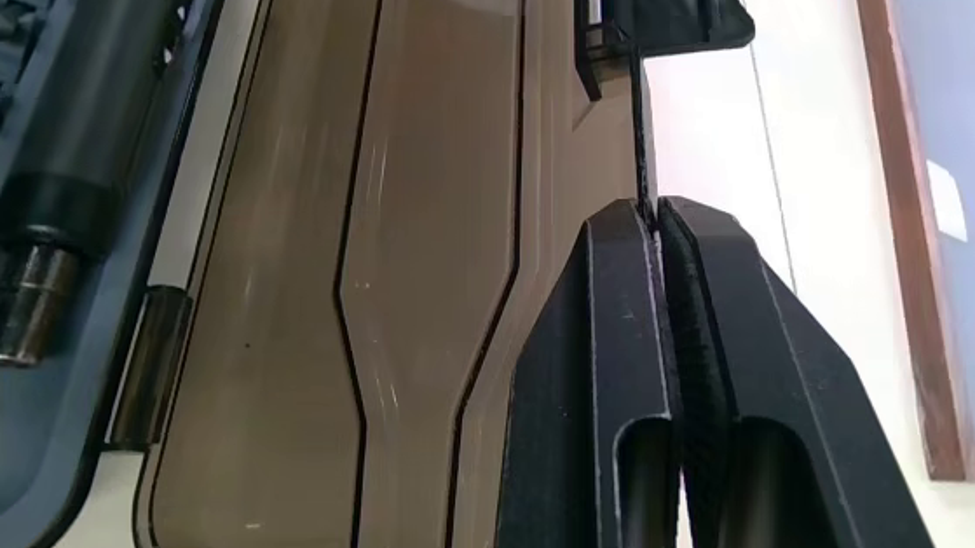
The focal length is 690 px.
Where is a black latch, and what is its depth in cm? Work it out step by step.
Pixel: (145, 393)
Edges: (131, 450), (174, 288)
Size in the image = √((174 - 131)² + (450 - 288)²) = 168 px
True size ≈ 2.9 cm
Distance = focal length × true size / size in the image = 690 × 2.9 / 168 = 11.9 cm
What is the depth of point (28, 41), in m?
0.133
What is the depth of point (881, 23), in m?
0.354
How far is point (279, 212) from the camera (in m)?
0.145
